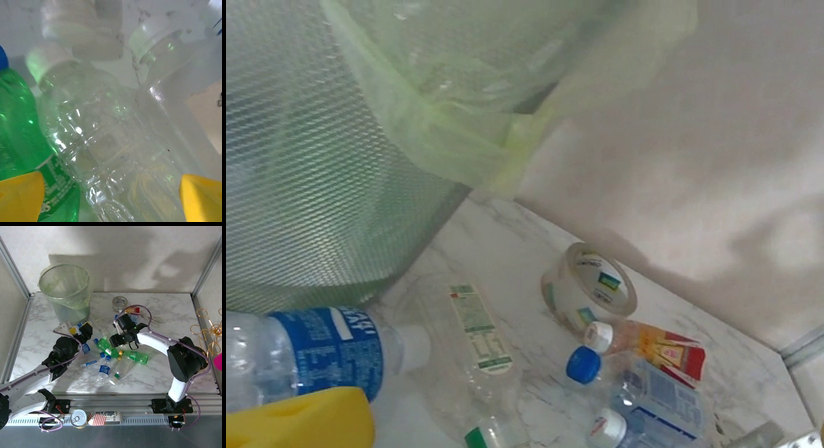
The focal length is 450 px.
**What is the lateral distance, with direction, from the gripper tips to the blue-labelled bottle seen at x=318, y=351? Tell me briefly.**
That's 14.5 centimeters to the left.

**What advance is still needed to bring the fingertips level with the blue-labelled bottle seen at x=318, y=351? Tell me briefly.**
11.0 centimeters more.

